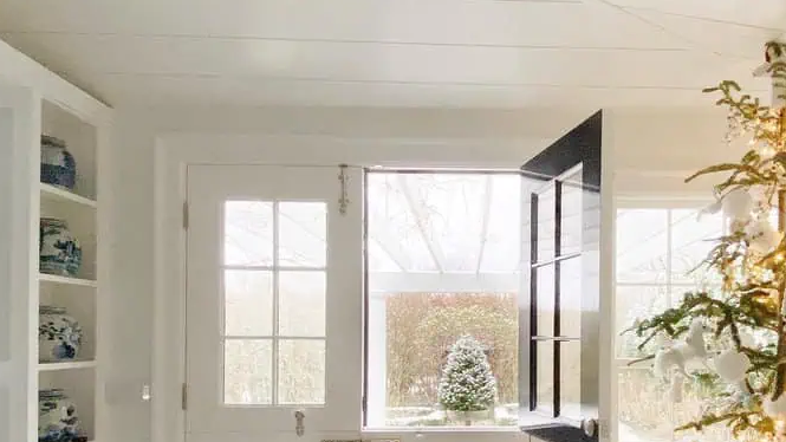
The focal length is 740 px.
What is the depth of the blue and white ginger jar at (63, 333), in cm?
266.6
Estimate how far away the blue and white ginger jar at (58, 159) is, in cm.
266.6
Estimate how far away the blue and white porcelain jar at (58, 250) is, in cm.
265.6
